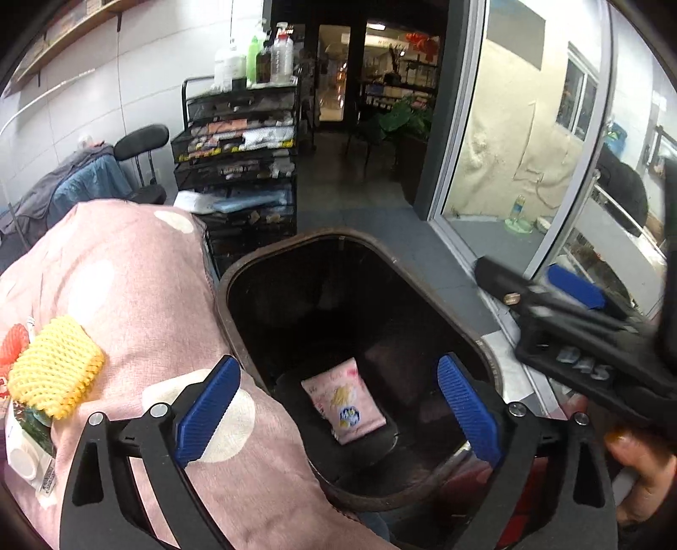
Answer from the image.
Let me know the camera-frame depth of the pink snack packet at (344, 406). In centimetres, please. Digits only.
42.2
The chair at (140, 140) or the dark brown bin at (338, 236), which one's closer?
dark brown bin
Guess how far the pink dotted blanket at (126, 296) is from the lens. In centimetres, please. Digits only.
16.2
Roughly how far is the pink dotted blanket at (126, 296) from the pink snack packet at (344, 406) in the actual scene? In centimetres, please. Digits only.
37.8
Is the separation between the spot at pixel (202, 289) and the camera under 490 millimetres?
yes
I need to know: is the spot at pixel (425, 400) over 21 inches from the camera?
no
